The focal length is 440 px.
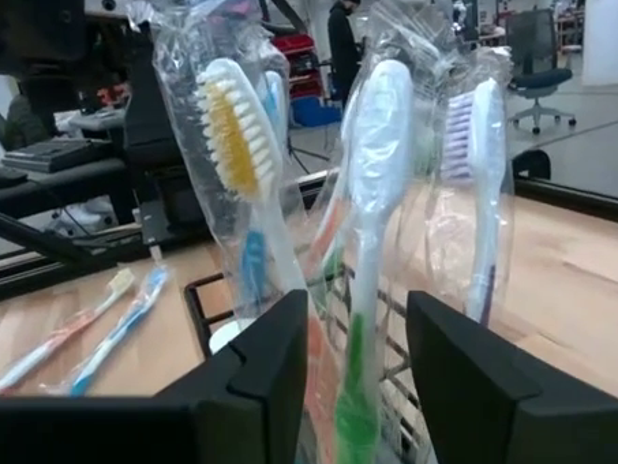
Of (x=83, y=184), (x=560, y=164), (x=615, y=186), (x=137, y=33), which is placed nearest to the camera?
(x=137, y=33)

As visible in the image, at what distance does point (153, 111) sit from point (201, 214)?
14.0cm

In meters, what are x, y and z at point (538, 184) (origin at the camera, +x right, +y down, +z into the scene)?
(0.266, -0.054, 0.507)

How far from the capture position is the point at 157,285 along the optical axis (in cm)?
45.5

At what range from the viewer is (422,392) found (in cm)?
9.0

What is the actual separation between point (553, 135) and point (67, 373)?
4.564m

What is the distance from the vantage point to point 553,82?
14.028 feet

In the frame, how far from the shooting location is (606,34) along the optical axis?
5.173 metres

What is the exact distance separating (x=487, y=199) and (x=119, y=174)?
0.932 metres

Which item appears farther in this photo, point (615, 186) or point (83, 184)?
point (615, 186)

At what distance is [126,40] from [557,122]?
5.042 meters

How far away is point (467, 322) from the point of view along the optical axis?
0.271ft

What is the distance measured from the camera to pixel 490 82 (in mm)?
127

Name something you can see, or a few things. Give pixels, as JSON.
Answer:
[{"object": "wrapped green-and-white toothbrush", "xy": [355, 341]}]

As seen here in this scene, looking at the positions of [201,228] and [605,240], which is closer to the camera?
[605,240]

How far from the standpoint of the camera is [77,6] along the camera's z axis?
0.208m

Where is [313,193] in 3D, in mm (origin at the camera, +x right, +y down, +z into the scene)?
(6, -56, 636)

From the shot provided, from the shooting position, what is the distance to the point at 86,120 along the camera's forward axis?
1090 mm
